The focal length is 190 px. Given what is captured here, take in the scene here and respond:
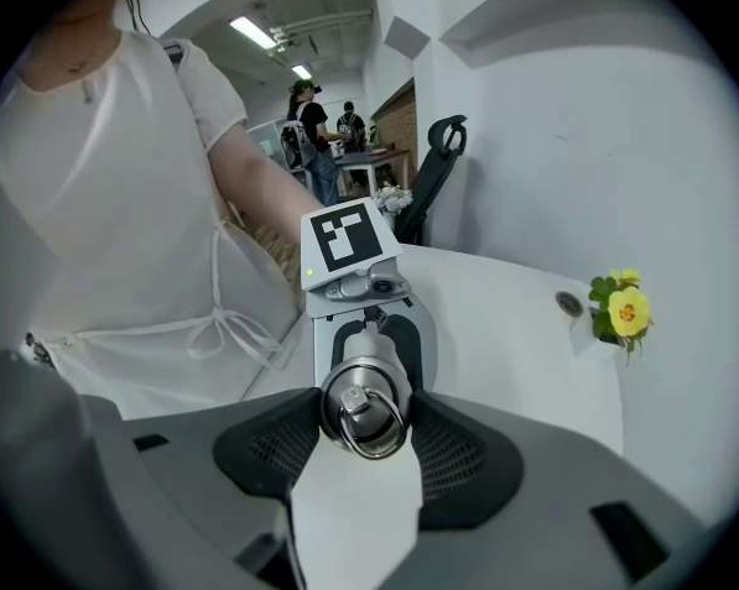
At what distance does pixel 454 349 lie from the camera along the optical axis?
26.5 centimetres

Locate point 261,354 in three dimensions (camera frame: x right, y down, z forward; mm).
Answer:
(-182, 99, 282)

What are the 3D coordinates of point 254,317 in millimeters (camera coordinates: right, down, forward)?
(-183, 35, 270)

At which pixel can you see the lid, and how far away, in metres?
[364, 407], 0.082 metres

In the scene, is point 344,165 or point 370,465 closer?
point 370,465

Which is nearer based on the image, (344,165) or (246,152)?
(246,152)

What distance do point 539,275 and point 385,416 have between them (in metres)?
0.458

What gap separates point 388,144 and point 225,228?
2.721m

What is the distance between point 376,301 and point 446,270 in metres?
0.263

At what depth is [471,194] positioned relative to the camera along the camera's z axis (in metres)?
0.887

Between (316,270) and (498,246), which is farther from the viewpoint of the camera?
(498,246)

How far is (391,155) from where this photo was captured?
1702 mm

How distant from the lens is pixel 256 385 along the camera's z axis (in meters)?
0.270

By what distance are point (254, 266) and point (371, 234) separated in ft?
0.711

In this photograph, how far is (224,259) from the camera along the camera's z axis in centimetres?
22.2

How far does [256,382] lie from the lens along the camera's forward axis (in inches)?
10.73

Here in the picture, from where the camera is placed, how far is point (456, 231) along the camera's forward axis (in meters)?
1.105

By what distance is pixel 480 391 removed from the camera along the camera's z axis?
0.215 m
